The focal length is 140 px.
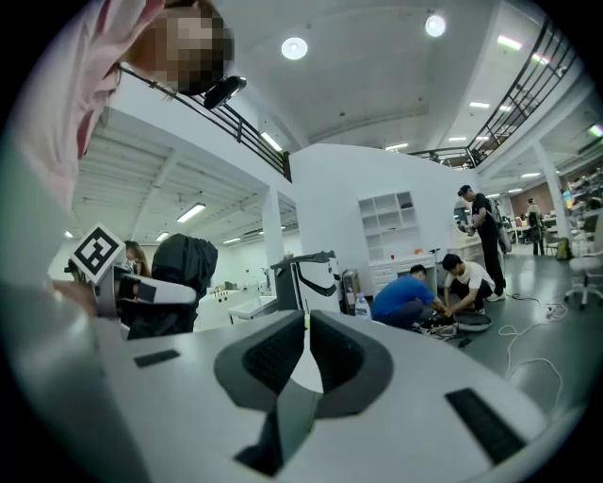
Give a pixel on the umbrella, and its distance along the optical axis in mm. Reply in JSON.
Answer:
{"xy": [184, 268], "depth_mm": 156}

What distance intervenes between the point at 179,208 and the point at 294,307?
11.328ft

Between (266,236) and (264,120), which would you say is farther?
(264,120)

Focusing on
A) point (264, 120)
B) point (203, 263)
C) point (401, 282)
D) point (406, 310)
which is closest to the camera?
point (203, 263)

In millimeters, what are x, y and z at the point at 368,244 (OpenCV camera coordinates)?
(1140, 75, 2420)

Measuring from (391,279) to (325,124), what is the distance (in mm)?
5936

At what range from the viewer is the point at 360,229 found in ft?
8.52

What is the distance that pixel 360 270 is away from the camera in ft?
8.39

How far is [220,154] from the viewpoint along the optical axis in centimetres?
149.5

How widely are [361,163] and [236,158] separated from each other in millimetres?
2361

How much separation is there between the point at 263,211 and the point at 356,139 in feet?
20.04

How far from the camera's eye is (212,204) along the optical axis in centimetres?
301.7

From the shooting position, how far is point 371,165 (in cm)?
255.5

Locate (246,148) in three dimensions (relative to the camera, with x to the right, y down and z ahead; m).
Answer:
(-0.964, -1.509, 1.998)

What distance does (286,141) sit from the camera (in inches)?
216.49

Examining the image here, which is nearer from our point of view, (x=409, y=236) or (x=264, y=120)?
(x=409, y=236)

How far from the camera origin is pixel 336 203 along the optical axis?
281.1 cm

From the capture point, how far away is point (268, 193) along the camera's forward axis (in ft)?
7.77
